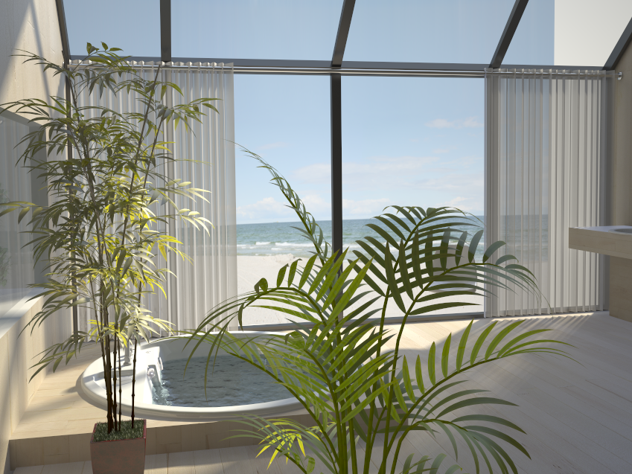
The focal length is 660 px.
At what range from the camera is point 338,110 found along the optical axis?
5.27 meters

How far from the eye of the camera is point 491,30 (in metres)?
15.3

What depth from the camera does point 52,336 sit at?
3.99 metres

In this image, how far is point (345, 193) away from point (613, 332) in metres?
10.9

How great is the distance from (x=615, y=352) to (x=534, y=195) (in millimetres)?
1503

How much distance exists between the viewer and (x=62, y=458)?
2.89 m

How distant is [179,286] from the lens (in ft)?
16.6

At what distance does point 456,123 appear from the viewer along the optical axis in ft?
51.2

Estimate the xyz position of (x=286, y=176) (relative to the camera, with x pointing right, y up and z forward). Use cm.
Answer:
(-71, 143, 1559)

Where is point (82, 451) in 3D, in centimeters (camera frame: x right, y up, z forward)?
(-103, -94, 291)

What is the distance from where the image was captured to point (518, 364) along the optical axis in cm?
435

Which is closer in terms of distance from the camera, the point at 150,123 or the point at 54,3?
the point at 150,123

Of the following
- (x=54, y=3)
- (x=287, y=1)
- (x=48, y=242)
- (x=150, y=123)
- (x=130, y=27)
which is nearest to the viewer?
(x=48, y=242)

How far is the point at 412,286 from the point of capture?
1622 mm

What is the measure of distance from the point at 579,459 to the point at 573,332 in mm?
2414

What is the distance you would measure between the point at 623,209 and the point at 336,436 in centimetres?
381

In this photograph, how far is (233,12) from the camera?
1499 cm

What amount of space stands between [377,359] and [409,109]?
14.7 m

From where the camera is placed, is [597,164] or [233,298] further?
[597,164]

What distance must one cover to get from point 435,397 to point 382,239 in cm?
1225

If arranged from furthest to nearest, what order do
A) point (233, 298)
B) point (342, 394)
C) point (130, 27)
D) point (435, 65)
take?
point (130, 27) → point (435, 65) → point (233, 298) → point (342, 394)

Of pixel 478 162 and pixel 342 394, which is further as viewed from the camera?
pixel 478 162

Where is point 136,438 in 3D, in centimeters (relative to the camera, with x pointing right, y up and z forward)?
(-68, -76, 249)
